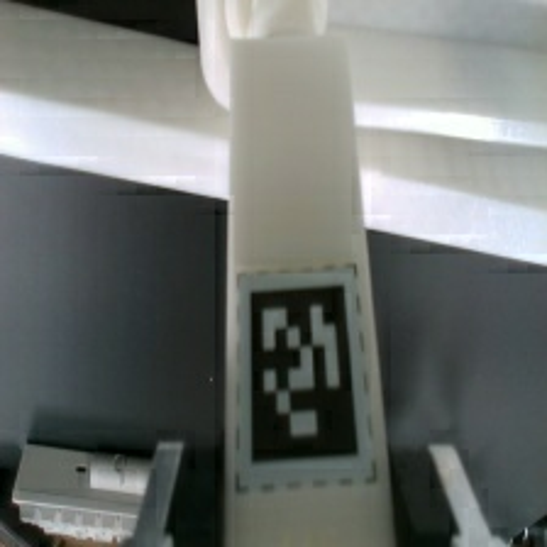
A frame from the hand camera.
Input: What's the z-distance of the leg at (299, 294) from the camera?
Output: Roughly 3.2 inches.
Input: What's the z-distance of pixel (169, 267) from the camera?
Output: Roughly 9.3 inches.
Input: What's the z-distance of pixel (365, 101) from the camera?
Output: Roughly 6.0 inches.
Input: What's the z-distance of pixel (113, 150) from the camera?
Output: Roughly 6.1 inches.
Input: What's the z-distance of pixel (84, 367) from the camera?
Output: Roughly 11.3 inches.
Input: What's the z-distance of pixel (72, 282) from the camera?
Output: Roughly 9.5 inches.
